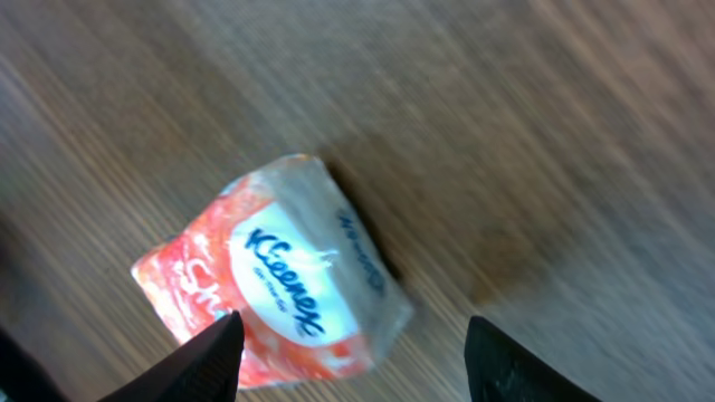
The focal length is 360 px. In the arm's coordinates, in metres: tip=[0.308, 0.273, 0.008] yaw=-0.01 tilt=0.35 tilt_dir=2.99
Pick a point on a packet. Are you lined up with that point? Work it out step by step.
Packet: at (272, 258)
Spot straight below the gripper: (353, 332)
Offset right in the picture ≈ -0.017 m
Offset up in the picture ≈ 0.024 m
Picture right, in the arm's axes = (cos(yaw), sin(yaw)) = (cos(-0.01), sin(-0.01)) = (1.000, -0.010)
Picture up, in the arm's axes = (-sin(yaw), cos(yaw)) = (0.010, 1.000)
Move = offset right · picture right + offset up · picture up = -0.017 · (1.000, -0.010) + 0.024 · (0.010, 1.000) = (-0.017, 0.024) m
Goal = tip + move = (0.308, 0.273) + (-0.017, 0.024) = (0.291, 0.297) m
Distance to move = √((-0.017)² + 0.024²) = 0.029 m
Lined up (within 0.02 m)? 0.029 ≥ 0.02, so no
